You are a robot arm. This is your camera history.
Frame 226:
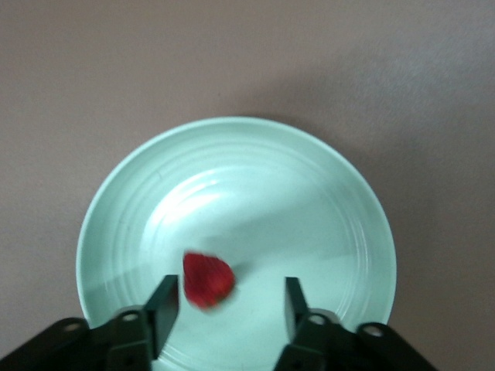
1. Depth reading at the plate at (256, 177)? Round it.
About 20 cm
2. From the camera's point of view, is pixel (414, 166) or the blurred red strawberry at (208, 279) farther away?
Pixel (414, 166)
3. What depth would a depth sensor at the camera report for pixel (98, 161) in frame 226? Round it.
About 20 cm
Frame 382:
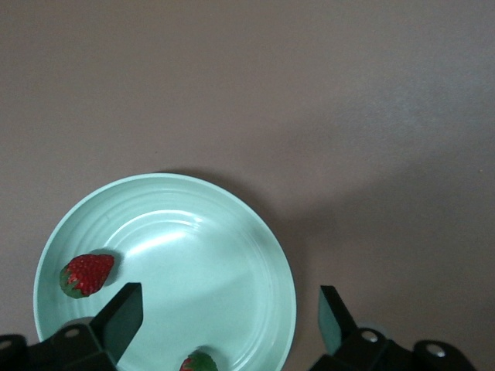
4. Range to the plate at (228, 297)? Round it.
About 24 cm
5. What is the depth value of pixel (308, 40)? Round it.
About 24 cm
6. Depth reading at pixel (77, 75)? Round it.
About 25 cm
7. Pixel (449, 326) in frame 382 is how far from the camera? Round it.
About 24 cm
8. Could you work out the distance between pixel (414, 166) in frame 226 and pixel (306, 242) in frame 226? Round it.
About 9 cm
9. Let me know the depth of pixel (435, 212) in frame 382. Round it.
About 23 cm
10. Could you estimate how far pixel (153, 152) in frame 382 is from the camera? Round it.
About 24 cm
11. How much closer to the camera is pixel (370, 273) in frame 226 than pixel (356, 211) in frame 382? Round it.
5 cm
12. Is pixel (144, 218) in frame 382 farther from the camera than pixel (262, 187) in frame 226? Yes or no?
Yes
